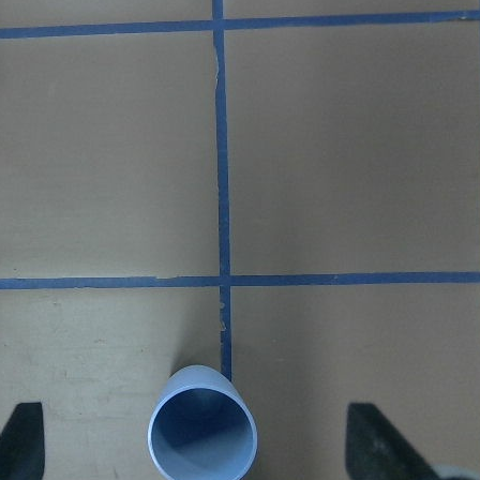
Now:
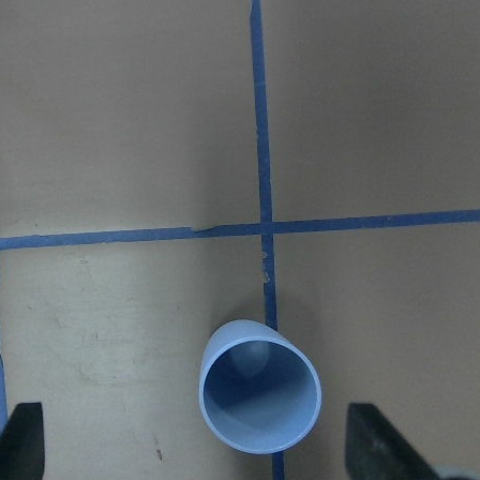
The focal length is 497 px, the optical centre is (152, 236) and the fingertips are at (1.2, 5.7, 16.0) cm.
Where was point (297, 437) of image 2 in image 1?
[234, 479]
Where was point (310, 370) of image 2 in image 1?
[247, 417]
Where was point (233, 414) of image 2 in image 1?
[181, 453]
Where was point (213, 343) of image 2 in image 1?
[167, 386]
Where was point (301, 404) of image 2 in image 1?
[241, 448]
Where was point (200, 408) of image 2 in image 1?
[148, 447]
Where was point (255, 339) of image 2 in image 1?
[200, 386]
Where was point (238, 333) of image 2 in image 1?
[189, 379]
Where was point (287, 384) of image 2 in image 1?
[230, 428]
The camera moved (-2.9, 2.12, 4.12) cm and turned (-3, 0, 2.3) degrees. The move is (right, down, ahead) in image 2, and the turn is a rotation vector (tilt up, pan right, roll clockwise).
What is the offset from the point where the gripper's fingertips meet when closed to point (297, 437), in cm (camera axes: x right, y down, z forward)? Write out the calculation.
Match in image 1: (234, 479)
Lens distortion: small
Corrected for the turn = (234, 479) rotated by (3, 0, -2.3) degrees = (241, 444)
Parallax in x = 241 - 297 = -56 px
Pixels from centre = 241 - 152 = 89 px
Depth = (focal length * move right - pixels from centre * move ahead) / parallax = (497 * (-2.9) - 89 * 4.12) / (-56) = (-1441.3 - 366.68) / (-56) = -1807.98 / (-56) = 32.3 cm
Right of the camera = (x - centre x) * depth / focal length = (297 - 152) * 32.3 / 497 = 9.4 cm
Down from the camera = (y - centre y) * depth / focal length = (437 - 236) * 32.3 / 497 = 13.1 cm
Offset = (right, down, depth) - fingertips = (9.4, 13.1, 32.3) - (1.2, 5.7, 16.0) = (8.2, 7.4, 16.3) cm
Is that point where the fingertips would close? no
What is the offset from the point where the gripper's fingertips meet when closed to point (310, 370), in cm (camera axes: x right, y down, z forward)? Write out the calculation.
Match in image 1: (247, 417)
Lens distortion: small
Corrected for the turn = (247, 417) rotated by (3, 0, -2.3) degrees = (252, 384)
Parallax in x = 252 - 310 = -58 px
Pixels from centre = 252 - 152 = 100 px
Depth = (focal length * move right - pixels from centre * move ahead) / parallax = (497 * (-2.9) - 100 * 4.12) / (-58) = (-1441.3 - 412) / (-58) = -1853.3 / (-58) = 32.0 cm
Right of the camera = (x - centre x) * depth / focal length = (310 - 152) * 32.0 / 497 = 10.2 cm
Down from the camera = (y - centre y) * depth / focal length = (370 - 236) * 32.0 / 497 = 8.6 cm
Offset = (right, down, depth) - fingertips = (10.2, 8.6, 32.0) - (1.2, 5.7, 16.0) = (9.0, 2.9, 16.0) cm
Is that point where the fingertips would close? no
